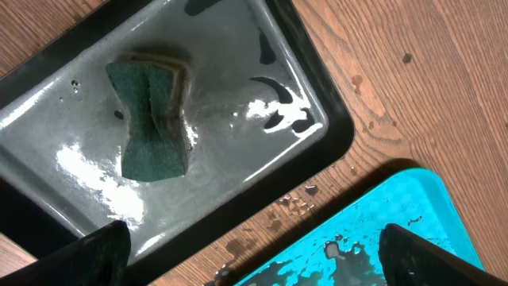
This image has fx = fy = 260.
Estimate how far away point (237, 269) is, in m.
0.29
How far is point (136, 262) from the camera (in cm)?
25.5
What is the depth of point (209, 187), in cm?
24.5
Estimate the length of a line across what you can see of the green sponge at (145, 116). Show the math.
Real size ≈ 9.0 cm
Endpoints: (141, 62), (150, 181)
Apparent size = sqrt((150 - 141)^2 + (181 - 62)^2) = 119 px
